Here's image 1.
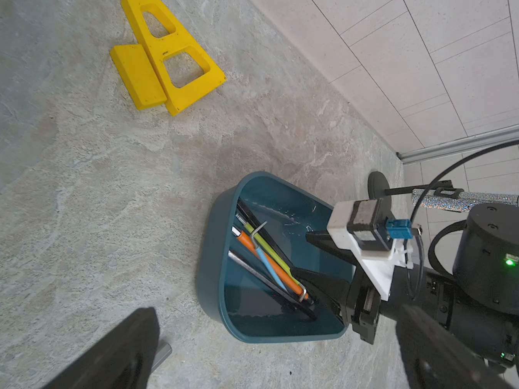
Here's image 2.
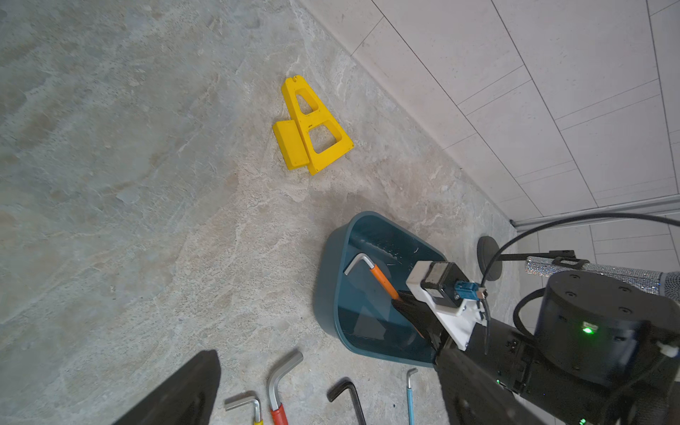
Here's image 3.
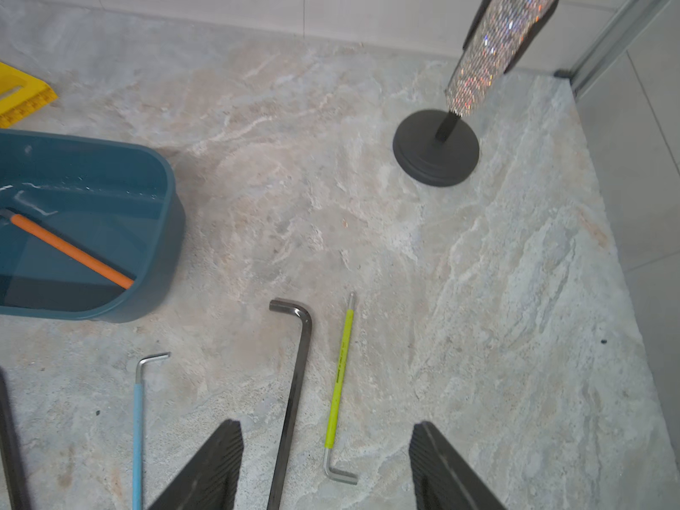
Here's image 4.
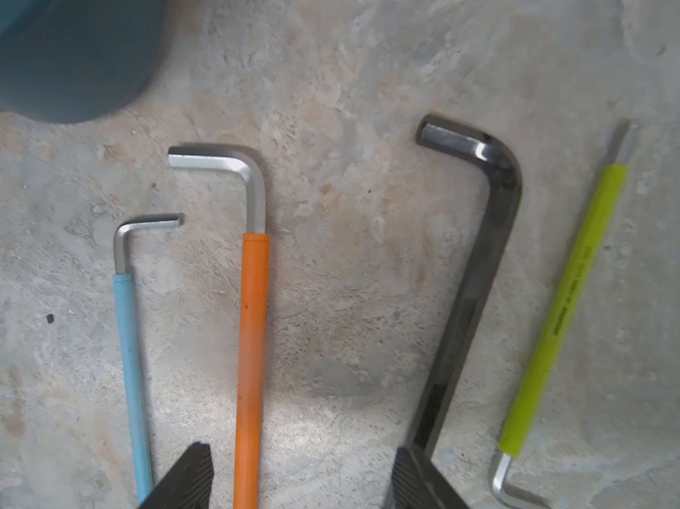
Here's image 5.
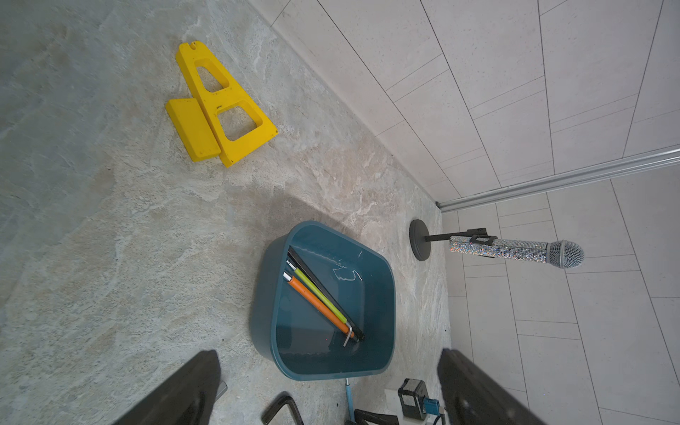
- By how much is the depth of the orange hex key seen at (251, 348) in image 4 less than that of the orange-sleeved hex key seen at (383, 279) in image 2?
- 20.6 cm
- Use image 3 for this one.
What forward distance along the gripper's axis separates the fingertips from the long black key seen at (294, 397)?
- 12.9 cm
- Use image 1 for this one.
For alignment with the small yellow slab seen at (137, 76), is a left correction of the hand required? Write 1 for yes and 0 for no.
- 1
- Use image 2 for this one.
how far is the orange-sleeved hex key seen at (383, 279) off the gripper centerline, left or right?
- right 7.5 cm
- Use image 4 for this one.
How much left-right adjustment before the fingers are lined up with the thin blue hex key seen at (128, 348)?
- left 7.6 cm
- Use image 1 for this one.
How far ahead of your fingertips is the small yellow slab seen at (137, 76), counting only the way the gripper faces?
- 21.3 cm
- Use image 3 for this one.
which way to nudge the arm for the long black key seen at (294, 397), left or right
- left
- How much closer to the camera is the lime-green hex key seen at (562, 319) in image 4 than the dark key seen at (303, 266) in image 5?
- 20.4 cm
